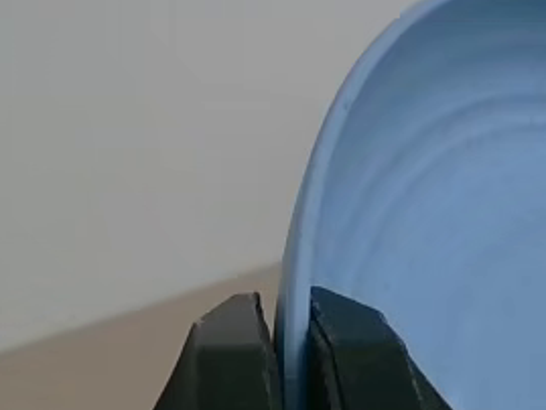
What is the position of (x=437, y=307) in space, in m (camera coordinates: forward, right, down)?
(0.135, 0.027, 0.017)

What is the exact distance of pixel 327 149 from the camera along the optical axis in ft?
0.394

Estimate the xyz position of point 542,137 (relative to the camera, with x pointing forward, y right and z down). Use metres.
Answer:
(0.165, 0.053, -0.013)

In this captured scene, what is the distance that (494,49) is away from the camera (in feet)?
0.522

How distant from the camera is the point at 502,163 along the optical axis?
0.156 metres

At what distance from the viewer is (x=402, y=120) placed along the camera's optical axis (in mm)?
143

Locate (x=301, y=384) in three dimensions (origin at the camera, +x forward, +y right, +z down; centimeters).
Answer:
(8.3, 0.3, 1.9)

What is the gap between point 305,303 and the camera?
0.088 m

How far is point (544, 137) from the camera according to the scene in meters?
0.165

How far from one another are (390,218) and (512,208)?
0.098 ft

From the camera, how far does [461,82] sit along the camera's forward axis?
155 millimetres

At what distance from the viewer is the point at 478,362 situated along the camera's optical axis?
134mm

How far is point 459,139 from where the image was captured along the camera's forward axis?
0.153m
